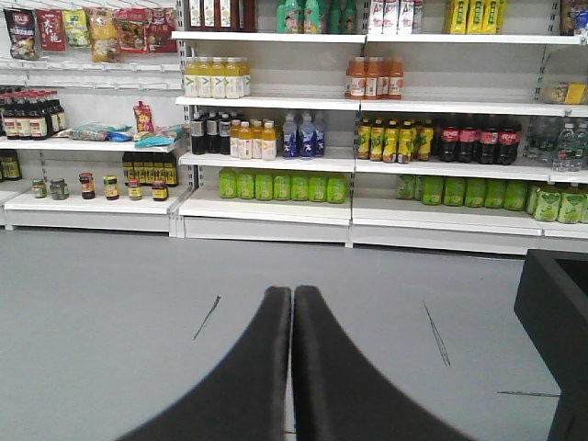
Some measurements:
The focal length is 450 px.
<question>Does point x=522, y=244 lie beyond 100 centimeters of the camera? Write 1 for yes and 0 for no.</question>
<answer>1</answer>
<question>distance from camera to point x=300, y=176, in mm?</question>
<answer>2381 millimeters.</answer>
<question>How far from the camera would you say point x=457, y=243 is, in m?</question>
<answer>2.220 meters.</answer>
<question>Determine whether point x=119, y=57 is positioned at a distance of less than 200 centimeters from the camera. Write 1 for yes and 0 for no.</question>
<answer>0</answer>
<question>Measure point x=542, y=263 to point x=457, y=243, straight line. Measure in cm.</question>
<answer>170.1 centimeters.</answer>
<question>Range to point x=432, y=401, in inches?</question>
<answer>53.2 inches.</answer>
